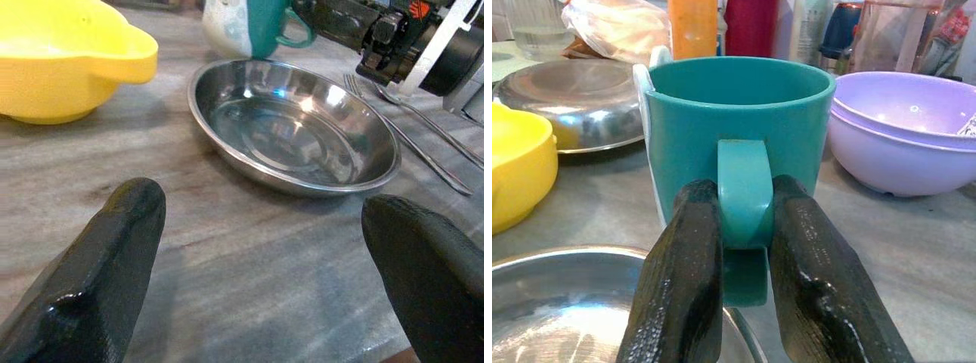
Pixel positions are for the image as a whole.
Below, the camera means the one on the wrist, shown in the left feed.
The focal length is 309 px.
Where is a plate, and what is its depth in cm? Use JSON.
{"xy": [295, 125], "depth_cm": 26.2}
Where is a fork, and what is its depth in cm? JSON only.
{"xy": [429, 159], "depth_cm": 29.0}
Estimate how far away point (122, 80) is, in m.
0.179
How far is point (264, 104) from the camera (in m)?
0.267
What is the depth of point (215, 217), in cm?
18.0
